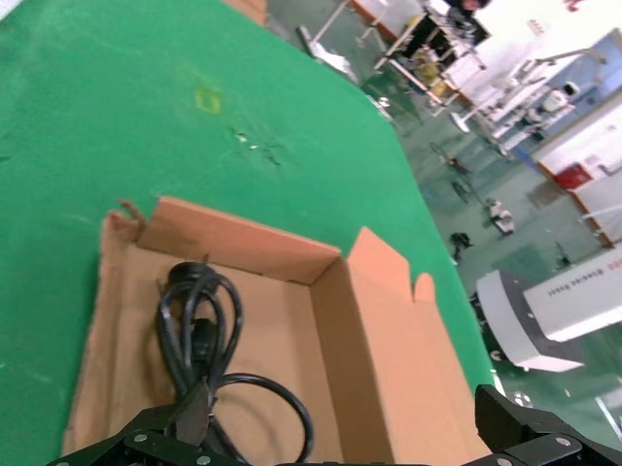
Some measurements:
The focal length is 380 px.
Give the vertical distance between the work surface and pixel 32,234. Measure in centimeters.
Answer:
Its height is 0.0 cm.
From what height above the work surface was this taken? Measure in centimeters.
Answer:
It's 26.4 cm up.
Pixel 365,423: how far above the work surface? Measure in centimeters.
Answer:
Its height is 3.1 cm.
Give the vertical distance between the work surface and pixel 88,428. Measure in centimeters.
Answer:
It's 3.9 cm up.
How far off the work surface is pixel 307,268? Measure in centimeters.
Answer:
It's 2.5 cm up.
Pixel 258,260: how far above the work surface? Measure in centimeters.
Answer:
Its height is 2.0 cm.
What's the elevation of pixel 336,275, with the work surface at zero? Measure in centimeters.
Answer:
Its height is 3.9 cm.
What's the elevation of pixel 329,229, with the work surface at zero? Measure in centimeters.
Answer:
It's 0.0 cm up.
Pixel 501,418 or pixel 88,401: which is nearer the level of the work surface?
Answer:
Pixel 88,401 is lower.
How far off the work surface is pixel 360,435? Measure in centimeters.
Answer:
It's 2.4 cm up.
